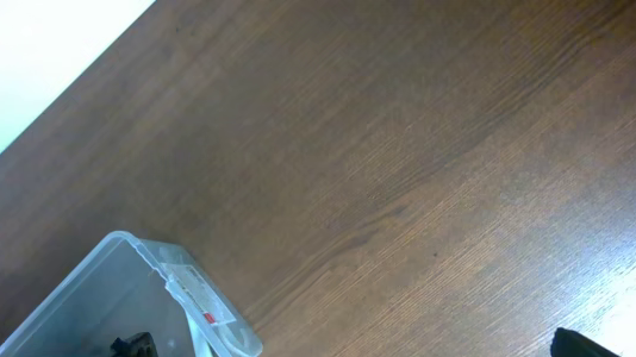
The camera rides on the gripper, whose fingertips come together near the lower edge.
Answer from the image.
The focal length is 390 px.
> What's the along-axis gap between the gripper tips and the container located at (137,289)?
Estimated 30.8 cm.
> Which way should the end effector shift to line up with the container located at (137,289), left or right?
Left!
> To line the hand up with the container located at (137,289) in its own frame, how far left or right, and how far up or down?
You'd move 25.1 cm to the left and 20.5 cm down.
